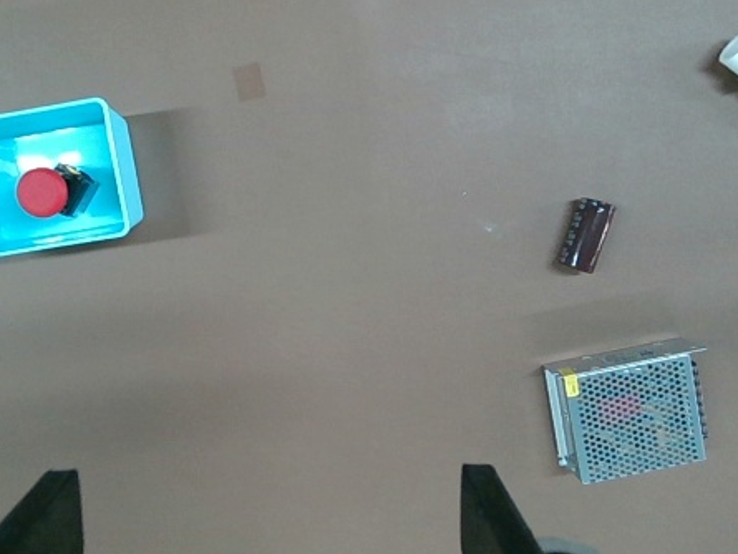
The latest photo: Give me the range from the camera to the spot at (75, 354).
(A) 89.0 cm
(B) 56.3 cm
(B) 56.3 cm
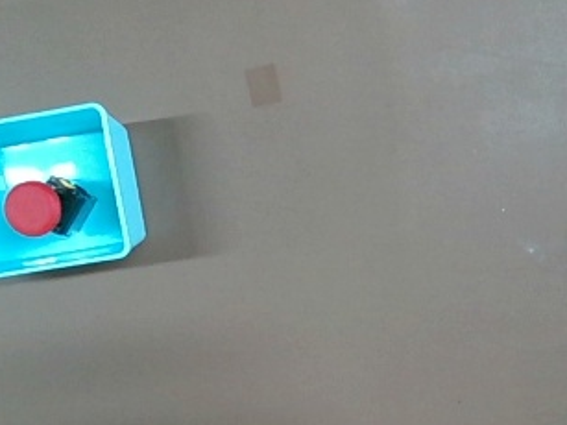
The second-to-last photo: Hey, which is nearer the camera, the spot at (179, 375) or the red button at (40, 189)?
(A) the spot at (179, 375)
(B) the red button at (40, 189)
(B) the red button at (40, 189)
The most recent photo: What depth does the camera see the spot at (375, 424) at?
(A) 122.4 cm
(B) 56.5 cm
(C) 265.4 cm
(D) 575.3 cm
(B) 56.5 cm
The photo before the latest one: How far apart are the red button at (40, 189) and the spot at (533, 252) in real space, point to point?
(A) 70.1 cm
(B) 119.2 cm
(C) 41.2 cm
(C) 41.2 cm
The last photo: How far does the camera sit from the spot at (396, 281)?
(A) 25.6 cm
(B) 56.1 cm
(B) 56.1 cm
